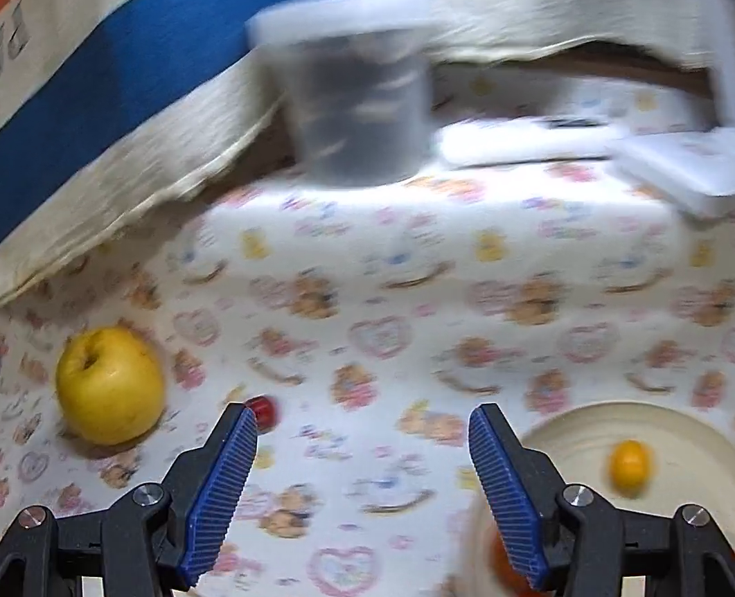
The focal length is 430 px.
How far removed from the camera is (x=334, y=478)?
24.1 cm

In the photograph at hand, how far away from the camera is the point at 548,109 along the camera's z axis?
27.0 cm

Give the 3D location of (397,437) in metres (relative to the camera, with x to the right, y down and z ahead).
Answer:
(0.020, 0.089, 0.264)

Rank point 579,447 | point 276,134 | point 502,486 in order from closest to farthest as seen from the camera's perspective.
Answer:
point 502,486 < point 579,447 < point 276,134

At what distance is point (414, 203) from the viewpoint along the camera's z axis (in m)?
0.216

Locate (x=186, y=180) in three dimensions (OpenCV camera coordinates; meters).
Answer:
(-0.099, -0.065, 0.212)

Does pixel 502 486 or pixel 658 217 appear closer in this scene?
pixel 502 486

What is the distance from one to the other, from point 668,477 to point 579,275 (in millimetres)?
139

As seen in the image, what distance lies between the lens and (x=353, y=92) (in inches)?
7.83

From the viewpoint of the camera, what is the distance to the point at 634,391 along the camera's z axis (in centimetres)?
24.7

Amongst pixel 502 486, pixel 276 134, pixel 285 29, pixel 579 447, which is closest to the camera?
pixel 502 486

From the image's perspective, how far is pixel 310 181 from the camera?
0.801ft

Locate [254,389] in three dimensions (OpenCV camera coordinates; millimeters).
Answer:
(-82, 66, 298)

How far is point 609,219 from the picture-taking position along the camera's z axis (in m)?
0.196

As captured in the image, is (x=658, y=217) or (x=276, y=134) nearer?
(x=658, y=217)

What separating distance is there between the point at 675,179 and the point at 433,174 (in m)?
0.139

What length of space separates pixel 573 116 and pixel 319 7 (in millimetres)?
188

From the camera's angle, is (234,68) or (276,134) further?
(276,134)

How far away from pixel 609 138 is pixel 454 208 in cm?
12.3

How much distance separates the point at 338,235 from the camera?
0.228m

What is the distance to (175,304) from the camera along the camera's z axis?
0.919 feet

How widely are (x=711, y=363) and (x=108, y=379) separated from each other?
0.413 meters

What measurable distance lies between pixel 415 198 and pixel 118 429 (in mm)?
240
